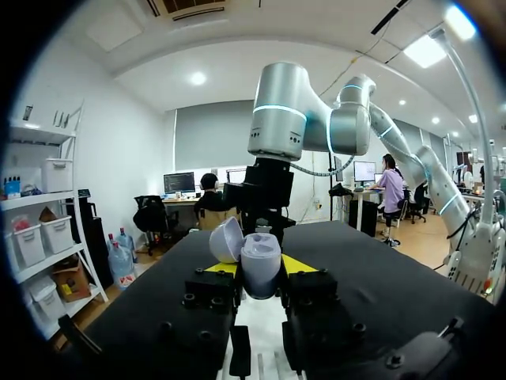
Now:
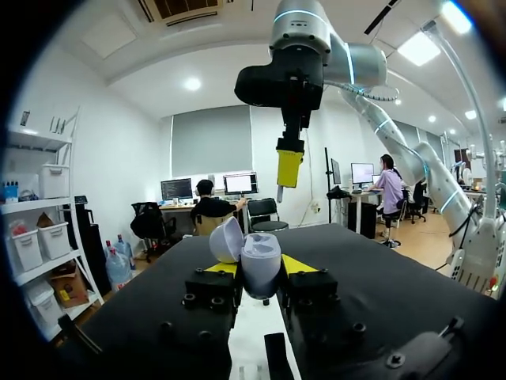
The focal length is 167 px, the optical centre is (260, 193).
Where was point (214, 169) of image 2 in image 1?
[218, 163]
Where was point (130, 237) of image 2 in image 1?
[133, 231]
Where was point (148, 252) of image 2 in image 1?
[150, 245]
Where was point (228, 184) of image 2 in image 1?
[231, 178]
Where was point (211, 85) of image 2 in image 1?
[217, 80]
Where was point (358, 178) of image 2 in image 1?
[360, 176]
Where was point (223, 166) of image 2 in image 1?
[226, 160]
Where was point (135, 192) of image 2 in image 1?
[138, 186]
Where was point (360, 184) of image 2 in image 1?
[362, 182]
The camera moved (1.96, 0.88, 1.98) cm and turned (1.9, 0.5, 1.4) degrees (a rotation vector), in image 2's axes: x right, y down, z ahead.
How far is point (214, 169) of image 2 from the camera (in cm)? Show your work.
Match in image 1: (218, 163)
Lens distortion: small
Corrected for the turn = (218, 163) rotated by (-1.9, -0.5, -1.4) degrees = (216, 170)
Shift in x = 216 - 214 = 2 px, too small to triangulate
Depth by eye ≈ 283.3 cm
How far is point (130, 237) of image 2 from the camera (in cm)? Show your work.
Match in image 1: (133, 231)
Lens distortion: too large to triangulate
Depth by eye ≈ 181.3 cm
